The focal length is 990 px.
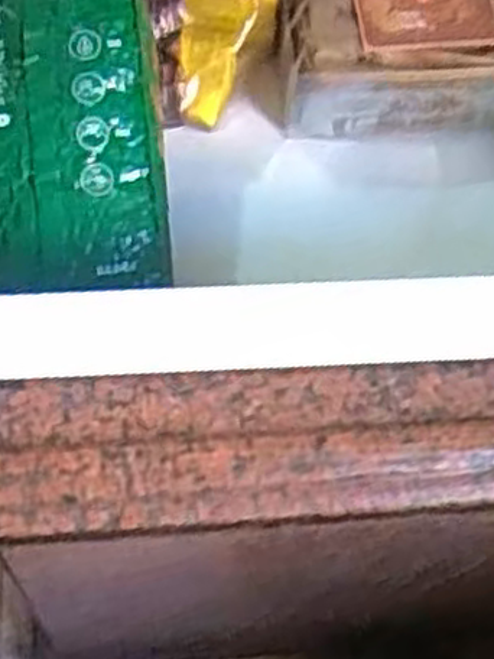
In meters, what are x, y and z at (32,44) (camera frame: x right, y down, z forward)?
(-0.092, -0.122, 0.412)

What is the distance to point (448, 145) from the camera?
1.709ft

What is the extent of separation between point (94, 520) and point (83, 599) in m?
0.78

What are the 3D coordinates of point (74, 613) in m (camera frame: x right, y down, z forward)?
(-0.196, 0.314, 1.187)

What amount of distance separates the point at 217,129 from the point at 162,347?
127 millimetres

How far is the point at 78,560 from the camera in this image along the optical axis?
118.7cm

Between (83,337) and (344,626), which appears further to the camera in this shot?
(344,626)

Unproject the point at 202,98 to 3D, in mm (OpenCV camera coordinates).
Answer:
(-22, -115, 487)

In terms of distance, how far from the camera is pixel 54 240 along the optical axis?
0.41m

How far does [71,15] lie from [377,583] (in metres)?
0.90

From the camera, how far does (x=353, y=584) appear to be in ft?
3.89

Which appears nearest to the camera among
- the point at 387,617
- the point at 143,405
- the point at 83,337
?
the point at 83,337

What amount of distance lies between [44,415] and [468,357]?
0.20 metres

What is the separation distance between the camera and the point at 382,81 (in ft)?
1.56

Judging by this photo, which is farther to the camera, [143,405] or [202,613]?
[202,613]

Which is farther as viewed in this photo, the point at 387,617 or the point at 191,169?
the point at 387,617

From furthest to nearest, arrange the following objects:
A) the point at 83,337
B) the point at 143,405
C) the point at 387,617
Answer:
the point at 387,617 → the point at 143,405 → the point at 83,337

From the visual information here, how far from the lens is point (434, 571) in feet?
3.82

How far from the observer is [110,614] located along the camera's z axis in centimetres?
118.9

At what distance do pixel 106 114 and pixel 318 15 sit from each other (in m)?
0.14

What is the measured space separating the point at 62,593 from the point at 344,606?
31.8 cm

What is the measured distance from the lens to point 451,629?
1.15m

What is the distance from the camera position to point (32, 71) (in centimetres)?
40.7
